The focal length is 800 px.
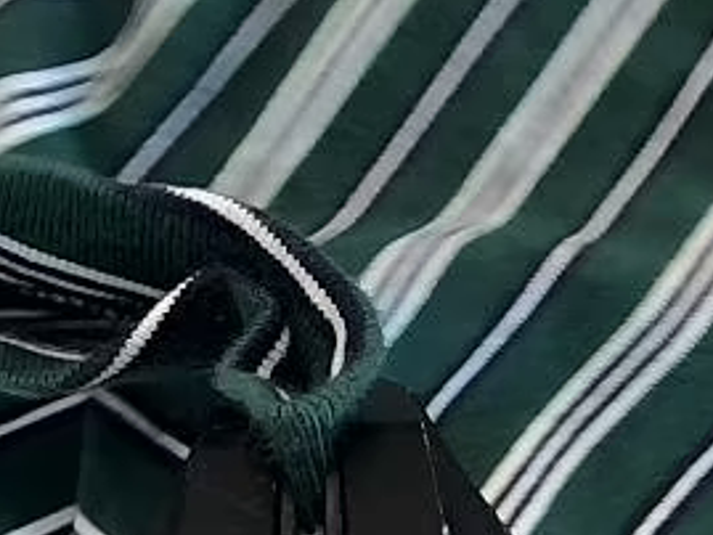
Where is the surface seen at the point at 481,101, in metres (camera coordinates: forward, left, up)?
(0.169, -0.024, 0.032)

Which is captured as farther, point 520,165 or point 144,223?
point 520,165

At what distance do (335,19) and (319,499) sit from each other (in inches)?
4.95

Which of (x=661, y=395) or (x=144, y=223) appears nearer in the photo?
(x=144, y=223)

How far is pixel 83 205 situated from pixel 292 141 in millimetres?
81

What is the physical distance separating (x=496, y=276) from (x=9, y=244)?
0.291 ft

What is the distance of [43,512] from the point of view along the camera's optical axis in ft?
0.388

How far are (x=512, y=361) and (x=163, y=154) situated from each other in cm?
7.8

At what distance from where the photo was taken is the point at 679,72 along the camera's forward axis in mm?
172

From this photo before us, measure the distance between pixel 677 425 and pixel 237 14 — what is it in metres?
0.115

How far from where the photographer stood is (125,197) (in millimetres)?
85

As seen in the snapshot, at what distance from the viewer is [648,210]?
6.20 inches

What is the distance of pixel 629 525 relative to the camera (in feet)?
0.443

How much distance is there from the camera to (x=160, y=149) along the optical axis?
6.29 inches

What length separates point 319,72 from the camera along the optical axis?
0.556ft

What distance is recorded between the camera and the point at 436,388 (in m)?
0.137

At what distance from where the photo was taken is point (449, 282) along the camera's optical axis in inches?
5.80

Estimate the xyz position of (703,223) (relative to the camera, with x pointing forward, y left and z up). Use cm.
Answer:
(15.6, -6.2, 0.7)

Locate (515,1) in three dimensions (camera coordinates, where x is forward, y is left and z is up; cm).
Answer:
(18.1, -3.2, 5.4)

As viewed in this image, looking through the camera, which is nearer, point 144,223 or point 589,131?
point 144,223

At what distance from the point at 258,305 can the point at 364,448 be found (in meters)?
0.021
